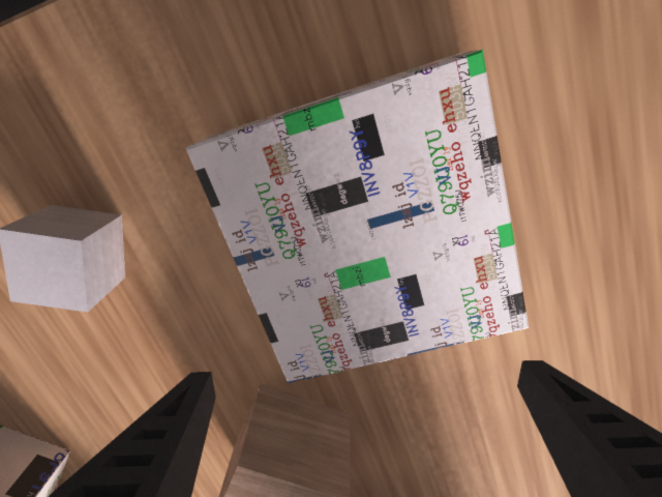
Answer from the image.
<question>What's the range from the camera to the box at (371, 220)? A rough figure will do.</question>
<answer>Roughly 6 in.</answer>
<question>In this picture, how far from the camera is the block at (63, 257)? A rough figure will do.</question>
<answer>The camera is 6 in from the block at (63, 257).</answer>
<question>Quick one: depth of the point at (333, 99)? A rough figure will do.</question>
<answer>About 5 in.</answer>
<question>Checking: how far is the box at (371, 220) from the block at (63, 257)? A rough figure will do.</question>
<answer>Close to 4 in.</answer>
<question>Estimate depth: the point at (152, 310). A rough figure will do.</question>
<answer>8 in, roughly.</answer>
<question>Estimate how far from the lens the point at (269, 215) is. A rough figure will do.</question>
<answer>6 in or so.</answer>
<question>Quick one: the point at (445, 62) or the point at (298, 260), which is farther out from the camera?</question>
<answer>That's the point at (298, 260).</answer>
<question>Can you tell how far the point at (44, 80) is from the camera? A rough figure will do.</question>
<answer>About 6 in.</answer>
